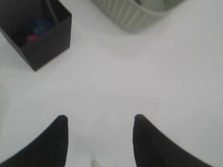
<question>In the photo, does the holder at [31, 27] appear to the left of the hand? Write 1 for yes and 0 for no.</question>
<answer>1</answer>
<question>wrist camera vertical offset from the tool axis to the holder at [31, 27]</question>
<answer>4.0 centimetres up</answer>
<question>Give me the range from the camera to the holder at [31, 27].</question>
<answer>28.1 centimetres</answer>
